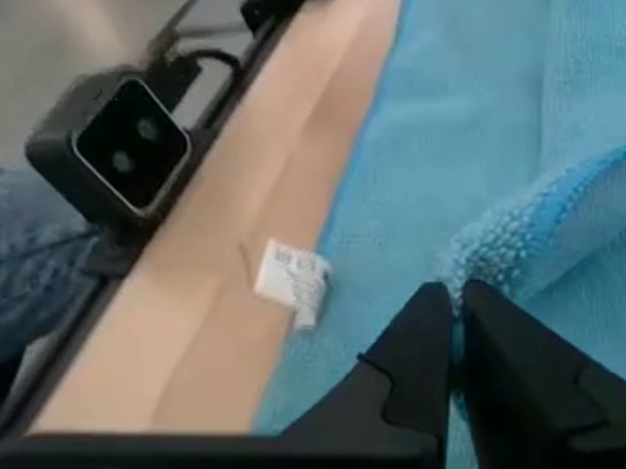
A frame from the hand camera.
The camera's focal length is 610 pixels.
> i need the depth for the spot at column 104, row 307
24.0 centimeters, roughly.
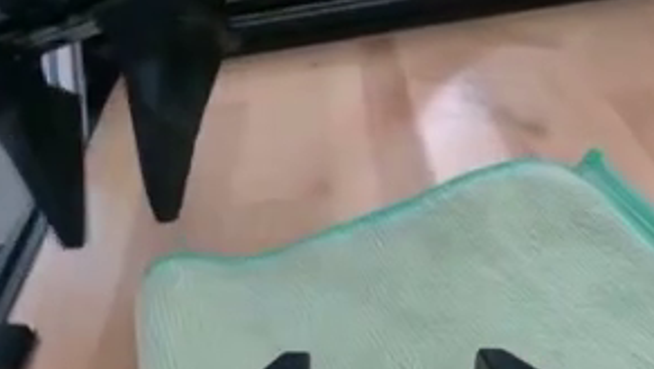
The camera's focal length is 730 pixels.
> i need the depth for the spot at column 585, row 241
28.0 centimeters, roughly.
